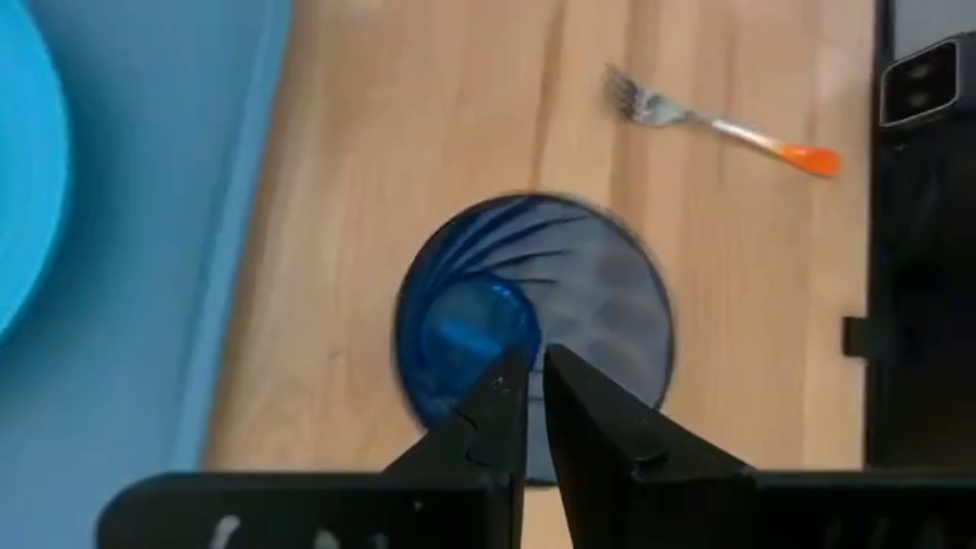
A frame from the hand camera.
1. The fork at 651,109 sideways from the fingers: how far?
Right 8.5 cm
2. Determine the left-right offset of the tray at 168,63 from the fingertips.
Left 16.9 cm
3. Looking down the gripper's axis, how far ahead of the tips is the tray at 168,63?
16.4 cm
4. Approach-axis distance from fingertips to the fork, please.
21.6 cm
